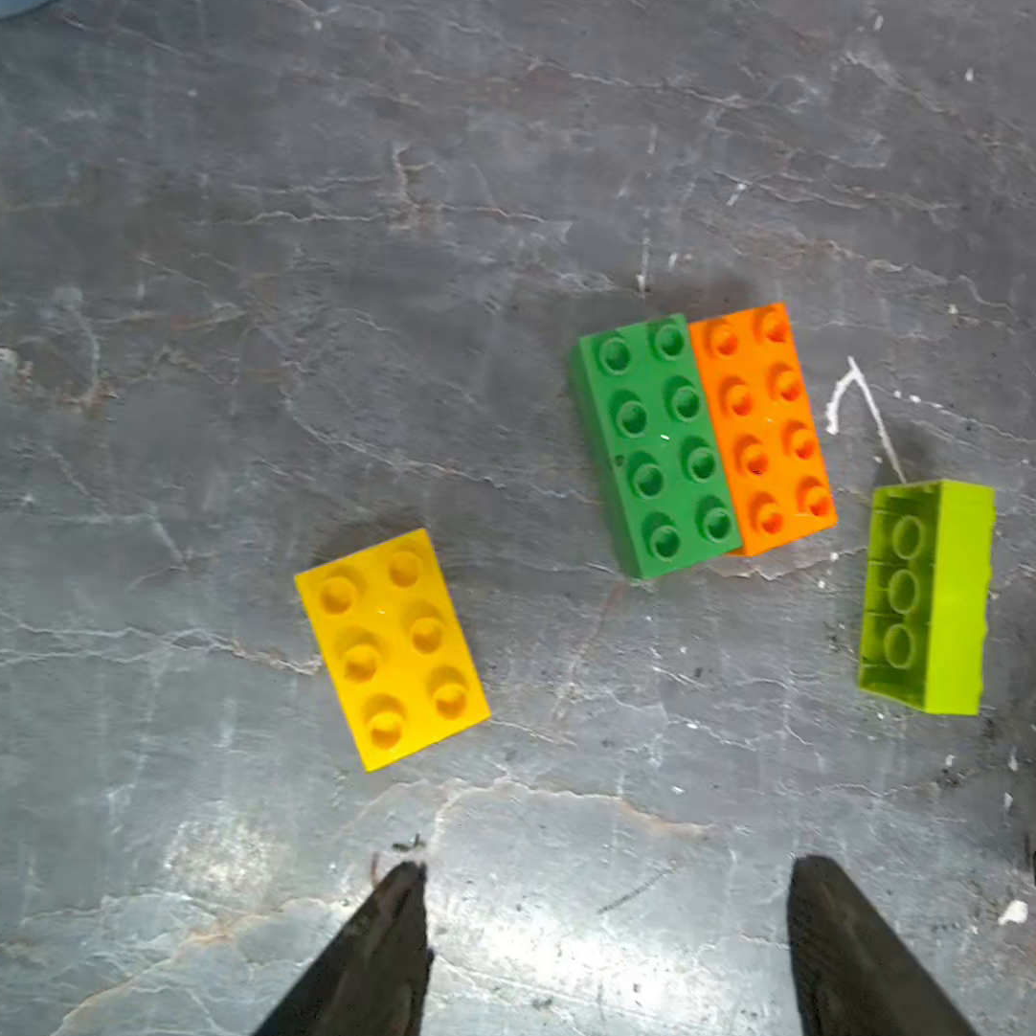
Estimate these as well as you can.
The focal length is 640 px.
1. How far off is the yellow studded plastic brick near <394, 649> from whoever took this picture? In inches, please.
6 inches or so.
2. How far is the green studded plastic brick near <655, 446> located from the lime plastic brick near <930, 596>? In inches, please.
Just about 4 inches.
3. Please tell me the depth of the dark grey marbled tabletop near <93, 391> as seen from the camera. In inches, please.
It's roughly 6 inches from the lens.
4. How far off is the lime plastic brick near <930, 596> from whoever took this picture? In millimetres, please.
Roughly 189 millimetres.
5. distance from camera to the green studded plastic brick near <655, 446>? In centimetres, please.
Somewhere near 18 centimetres.
